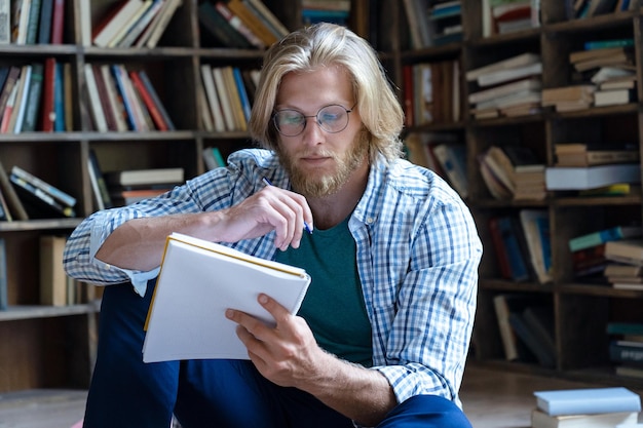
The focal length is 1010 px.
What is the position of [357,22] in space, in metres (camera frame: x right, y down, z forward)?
(0.16, -0.83, 4.41)

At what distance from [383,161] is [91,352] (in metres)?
2.07

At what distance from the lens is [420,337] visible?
1.80m

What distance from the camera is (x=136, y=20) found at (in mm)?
3908

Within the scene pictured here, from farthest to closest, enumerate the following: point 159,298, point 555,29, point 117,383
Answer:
point 555,29, point 117,383, point 159,298

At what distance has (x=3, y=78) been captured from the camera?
12.0ft

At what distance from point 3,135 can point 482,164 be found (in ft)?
5.93

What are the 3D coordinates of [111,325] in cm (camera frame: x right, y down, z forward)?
(-40, 21, 193)

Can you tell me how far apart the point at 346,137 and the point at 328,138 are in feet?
0.14

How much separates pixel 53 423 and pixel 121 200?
3.18 ft

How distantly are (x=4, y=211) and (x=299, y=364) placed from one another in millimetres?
2292

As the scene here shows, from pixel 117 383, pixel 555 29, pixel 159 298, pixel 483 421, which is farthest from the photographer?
pixel 555 29

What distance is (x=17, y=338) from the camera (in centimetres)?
392

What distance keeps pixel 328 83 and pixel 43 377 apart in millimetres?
2399

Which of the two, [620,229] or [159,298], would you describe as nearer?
[159,298]

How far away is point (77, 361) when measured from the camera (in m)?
3.91

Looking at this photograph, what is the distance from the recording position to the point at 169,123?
13.3ft

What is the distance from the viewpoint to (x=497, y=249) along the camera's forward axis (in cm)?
404

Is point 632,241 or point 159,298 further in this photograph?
point 632,241

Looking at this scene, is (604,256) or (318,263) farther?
(604,256)

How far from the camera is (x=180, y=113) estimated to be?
414cm

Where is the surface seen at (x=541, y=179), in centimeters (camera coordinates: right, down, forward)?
(82, -13, 376)

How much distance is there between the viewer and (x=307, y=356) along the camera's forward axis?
1611 millimetres
